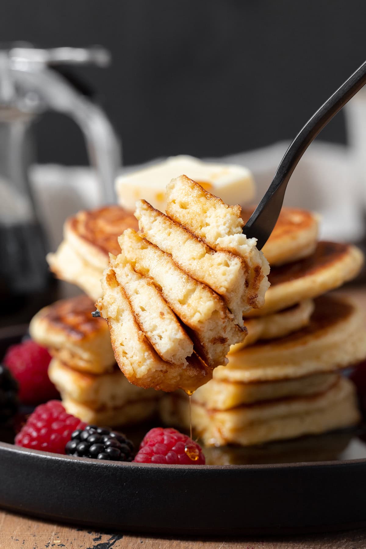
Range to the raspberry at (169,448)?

~34.9 cm

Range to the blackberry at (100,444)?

~35.4 cm

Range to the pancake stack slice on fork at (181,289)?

~30.2 cm

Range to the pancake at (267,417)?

~39.6 cm

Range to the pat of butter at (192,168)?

~42.8 cm

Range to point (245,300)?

~30.8 cm

